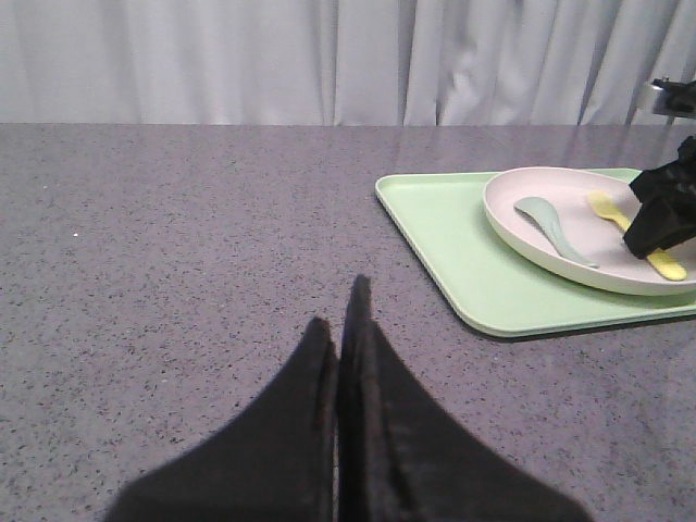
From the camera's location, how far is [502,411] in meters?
0.337

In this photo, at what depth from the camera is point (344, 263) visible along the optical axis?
464 mm

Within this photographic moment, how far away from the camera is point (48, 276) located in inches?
16.19

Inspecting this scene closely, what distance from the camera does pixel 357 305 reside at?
12.6 centimetres

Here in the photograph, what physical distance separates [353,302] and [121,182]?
0.497 m

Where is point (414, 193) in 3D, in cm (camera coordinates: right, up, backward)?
(7.3, 4.9, -59.1)

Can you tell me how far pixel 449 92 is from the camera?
0.809 m

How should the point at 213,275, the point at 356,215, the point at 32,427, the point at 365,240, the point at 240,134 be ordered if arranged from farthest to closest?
the point at 240,134
the point at 356,215
the point at 365,240
the point at 213,275
the point at 32,427

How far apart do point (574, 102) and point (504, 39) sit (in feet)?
0.592

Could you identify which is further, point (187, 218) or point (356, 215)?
point (356, 215)

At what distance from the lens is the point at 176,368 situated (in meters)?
0.344

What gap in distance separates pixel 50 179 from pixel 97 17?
0.216 metres

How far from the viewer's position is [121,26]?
2.114 feet

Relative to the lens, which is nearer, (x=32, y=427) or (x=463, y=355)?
(x=32, y=427)

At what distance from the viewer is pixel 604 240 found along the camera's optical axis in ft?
1.737

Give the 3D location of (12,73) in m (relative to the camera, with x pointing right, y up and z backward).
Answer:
(-0.397, 0.193, -0.634)

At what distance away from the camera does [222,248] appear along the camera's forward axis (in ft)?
1.533

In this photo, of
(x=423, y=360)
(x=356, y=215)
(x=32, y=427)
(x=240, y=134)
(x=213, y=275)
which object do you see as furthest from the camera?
(x=240, y=134)

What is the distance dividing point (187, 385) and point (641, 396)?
0.974 ft

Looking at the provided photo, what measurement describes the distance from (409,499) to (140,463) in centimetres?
26.8

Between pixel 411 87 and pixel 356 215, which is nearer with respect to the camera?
pixel 356 215

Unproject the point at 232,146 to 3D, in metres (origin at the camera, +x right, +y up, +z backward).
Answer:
(-0.147, 0.114, -0.670)

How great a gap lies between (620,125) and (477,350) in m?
0.687
